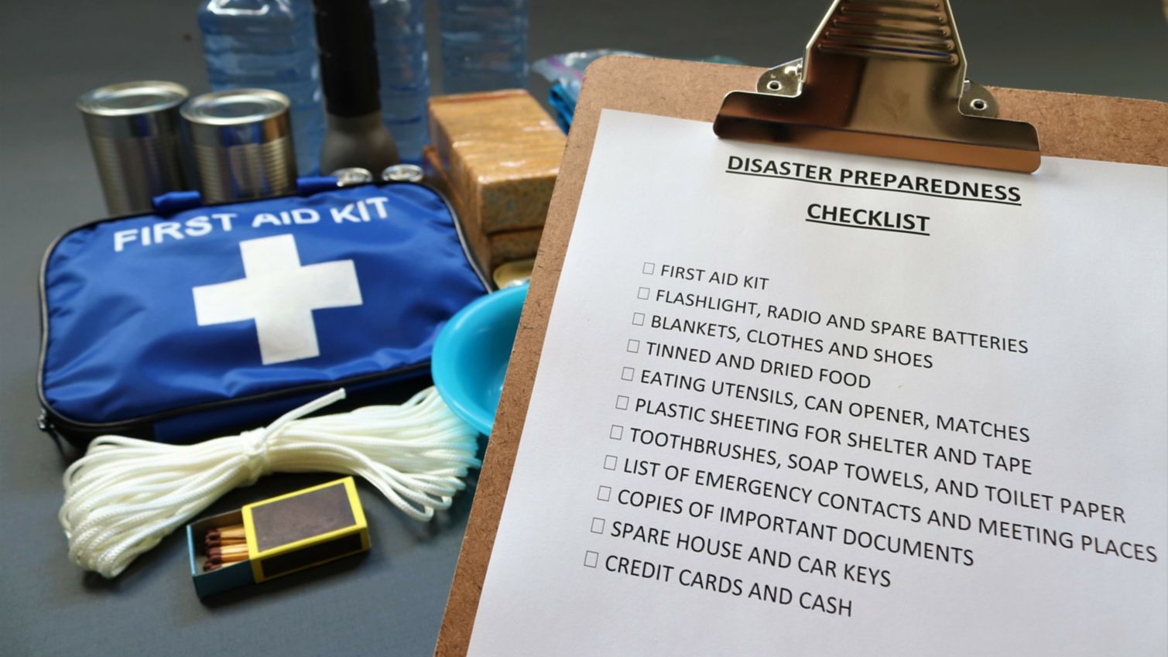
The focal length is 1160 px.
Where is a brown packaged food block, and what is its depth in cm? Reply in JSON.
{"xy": [498, 156], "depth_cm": 66.0}
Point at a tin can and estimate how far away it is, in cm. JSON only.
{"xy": [135, 142], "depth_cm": 67.9}
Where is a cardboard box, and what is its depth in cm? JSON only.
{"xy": [282, 535], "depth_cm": 47.9}
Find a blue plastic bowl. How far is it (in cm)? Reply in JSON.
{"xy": [477, 355], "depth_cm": 55.1}
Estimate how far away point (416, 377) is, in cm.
57.8
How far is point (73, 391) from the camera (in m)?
0.528
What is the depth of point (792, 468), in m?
0.336
